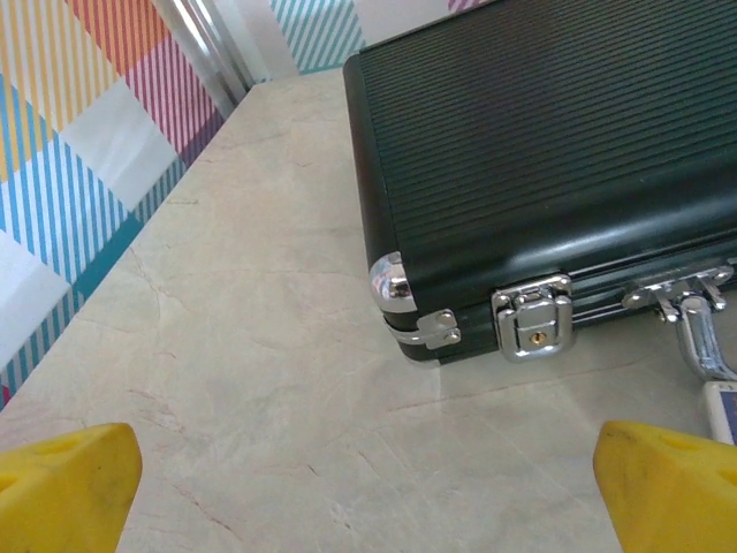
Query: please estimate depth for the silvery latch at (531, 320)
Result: 6 inches.
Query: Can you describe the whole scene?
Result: A closed black case with a ribbed top, a metal latch and a metal handle sits on a pale, reddish-veined surface. Behind it and to the left is a colourful pattern of striped and plain diamonds. Two yellow gripper fingers reach in from the lower left and lower right, and part of a small light-edged object shows by the handle.
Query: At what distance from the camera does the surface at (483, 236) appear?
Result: 6 inches.
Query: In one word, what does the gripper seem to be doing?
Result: Approaching
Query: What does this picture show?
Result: A black ribbed case with silvery metal fittings lies on a pale marbled surface, with two yellow gripper fingers at the bottom of the view.
